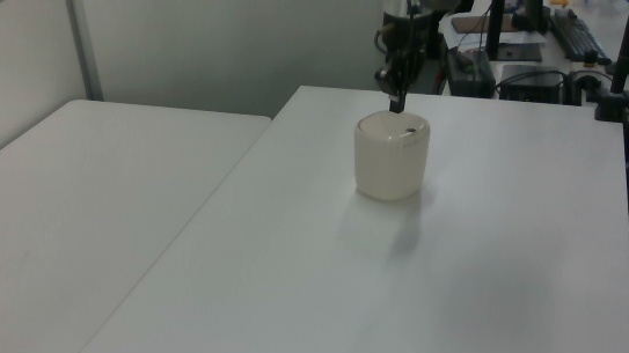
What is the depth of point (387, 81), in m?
1.162
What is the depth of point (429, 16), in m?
1.134
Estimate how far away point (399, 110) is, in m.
1.243
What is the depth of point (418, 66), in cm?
122.4
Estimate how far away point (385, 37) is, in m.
1.153
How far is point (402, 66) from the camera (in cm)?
117.7
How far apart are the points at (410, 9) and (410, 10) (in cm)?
0.2
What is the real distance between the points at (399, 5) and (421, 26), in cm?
5.3
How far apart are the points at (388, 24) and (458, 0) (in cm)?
18.2
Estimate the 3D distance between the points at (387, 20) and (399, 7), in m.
0.039
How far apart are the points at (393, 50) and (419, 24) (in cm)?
5.7
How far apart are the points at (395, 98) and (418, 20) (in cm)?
14.3
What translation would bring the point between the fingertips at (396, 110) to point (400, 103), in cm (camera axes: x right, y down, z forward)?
0.1, -0.7, -2.4
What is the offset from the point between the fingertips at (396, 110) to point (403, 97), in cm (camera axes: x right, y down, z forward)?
0.8, -1.7, -2.1
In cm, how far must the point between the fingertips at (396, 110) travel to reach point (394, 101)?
3.0
